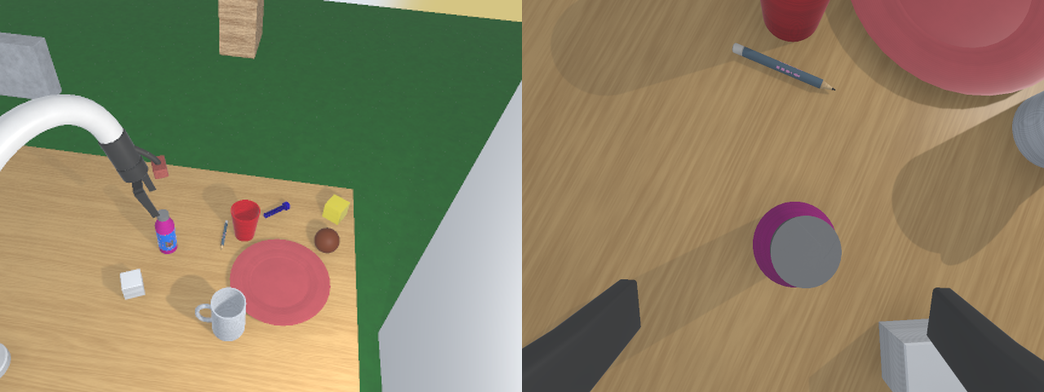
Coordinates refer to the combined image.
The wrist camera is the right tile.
fingertip approach offset of the pen at 781,67: 197 mm.
the block at 914,359 side relative to gripper (left/right): Right.
left-right and up-down from the gripper's centerline to the pen at 781,67: Left 5 mm, up 114 mm.
the bottle at 797,246 offset left or right of the fingertips: Right 5 mm.
